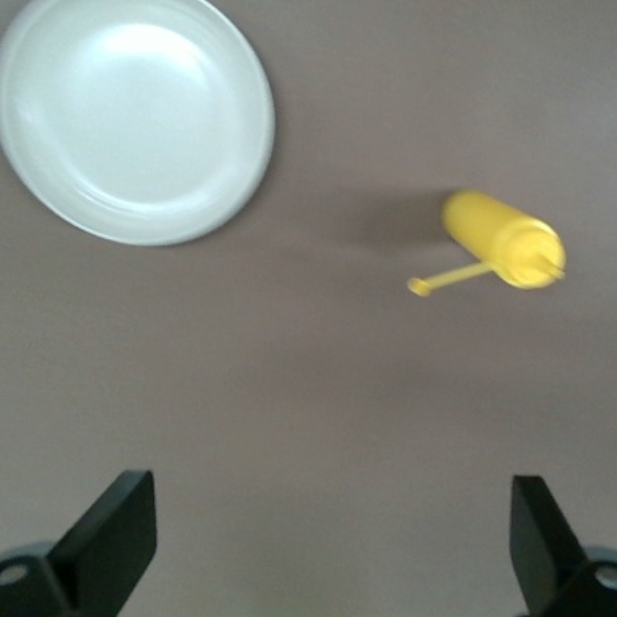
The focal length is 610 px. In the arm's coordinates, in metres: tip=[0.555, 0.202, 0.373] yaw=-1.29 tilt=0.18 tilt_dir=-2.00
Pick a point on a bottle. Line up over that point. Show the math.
Bottle: pixel (504, 238)
Where the gripper would land: (300, 236)
Offset right in the picture: about 0.134 m
Offset up in the picture: about 0.018 m
Picture right, in the arm's axes = (cos(yaw), sin(yaw)) = (cos(-1.29), sin(-1.29)) = (0.277, -0.961)
Picture up, in the arm's axes = (-sin(yaw), cos(yaw)) = (0.961, 0.277)
Move = offset right * picture right + offset up * picture up = 0.134 * (0.277, -0.961) + 0.018 * (0.961, 0.277) = (0.054, -0.124) m
Goal = tip + move = (0.555, 0.202) + (0.054, -0.124) = (0.609, 0.078) m
Distance to move = sqrt(0.054^2 + (-0.124)^2) = 0.135 m
Lined up to begin with (within 0.02 m)? 0.135 >= 0.02, so no
